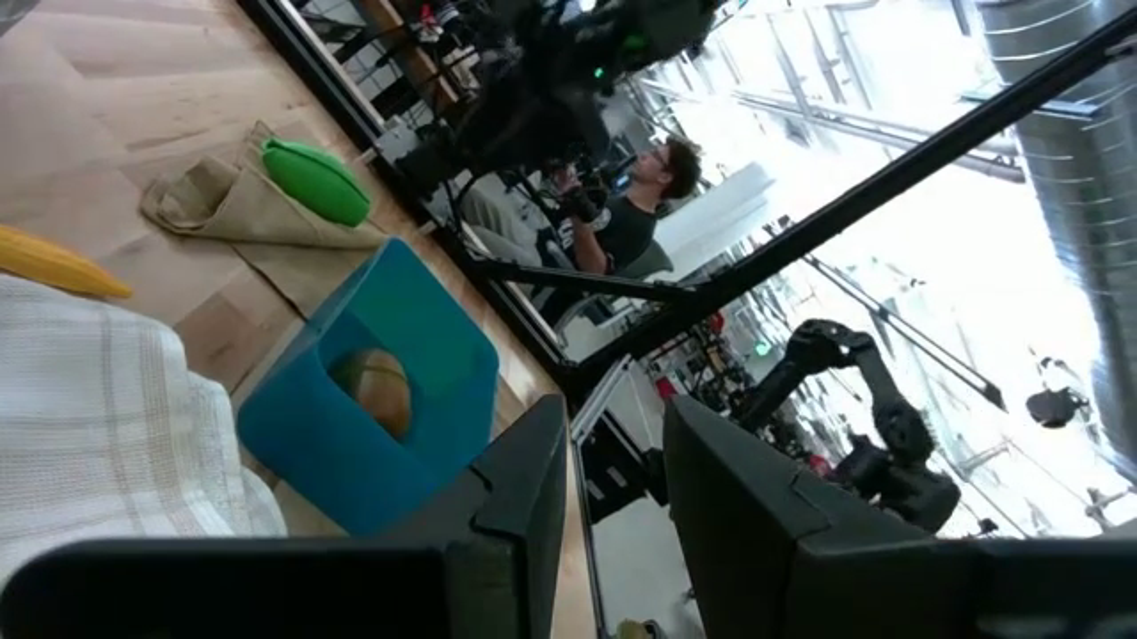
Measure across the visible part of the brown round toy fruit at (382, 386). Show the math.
True size ≈ 5.1 cm
Edge pixels: (351, 355), (411, 415)
Apparent size = √((411 − 351)² + (415 − 355)²) = 85 px
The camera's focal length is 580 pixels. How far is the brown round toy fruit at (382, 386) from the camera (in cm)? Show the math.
Distance from the camera = focal length × true size ÷ apparent size = 580 × 5.1 ÷ 85 = 34.8 cm
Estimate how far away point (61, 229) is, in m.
0.261
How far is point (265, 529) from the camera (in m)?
0.236
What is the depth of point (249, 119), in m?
0.477
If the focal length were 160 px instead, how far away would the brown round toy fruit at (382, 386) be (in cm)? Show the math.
Distance from the camera = focal length × true size ÷ apparent size = 160 × 5.1 ÷ 85 = 9.6 cm
